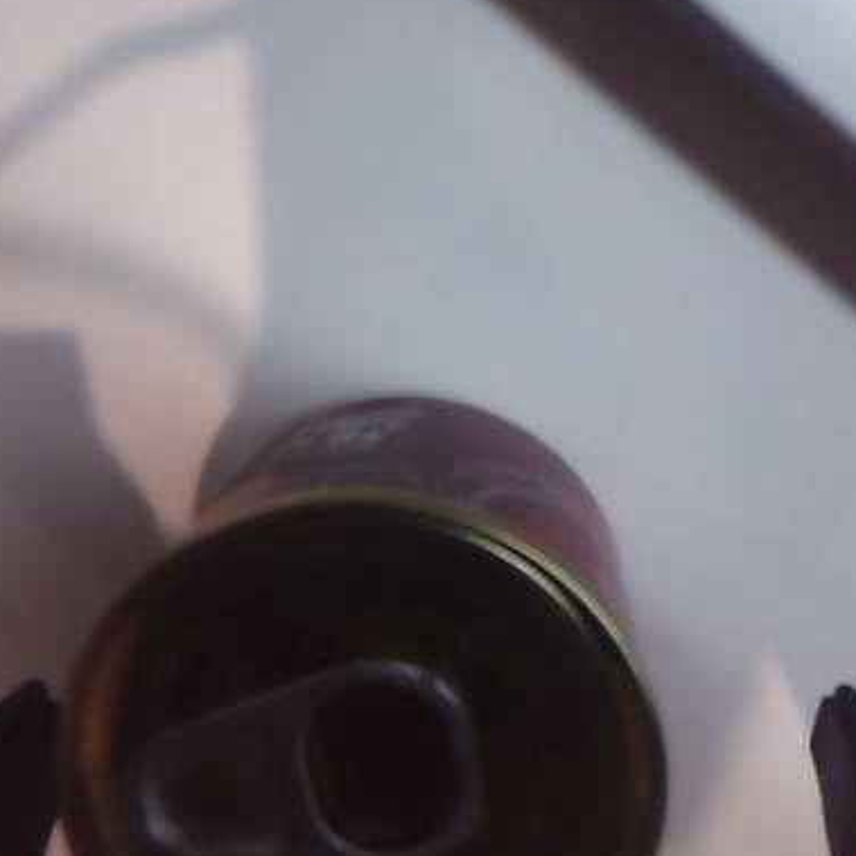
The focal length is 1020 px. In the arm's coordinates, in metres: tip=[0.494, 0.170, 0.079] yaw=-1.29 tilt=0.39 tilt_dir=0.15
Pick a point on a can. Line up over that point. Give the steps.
Can: at (378, 667)
Going straight down, the gripper lands at: (443, 724)
Error right in the image: about -0.006 m
Error up in the image: about 0.006 m
Image right, in the arm's axes = (cos(yaw), sin(yaw)) = (cos(-1.29), sin(-1.29)) = (0.277, -0.961)
Image up, in the arm's axes = (-sin(yaw), cos(yaw)) = (0.961, 0.277)
Move = error right * image right + error up * image up = -0.006 * (0.277, -0.961) + 0.006 * (0.961, 0.277) = (0.004, 0.007) m
New position = tip + move = (0.494, 0.170) + (0.004, 0.007) = (0.498, 0.177) m
Distance to move = sqrt(0.004^2 + 0.007^2) = 0.008 m
Lined up to begin with (within 0.02 m)? 0.008 < 0.02, so yes
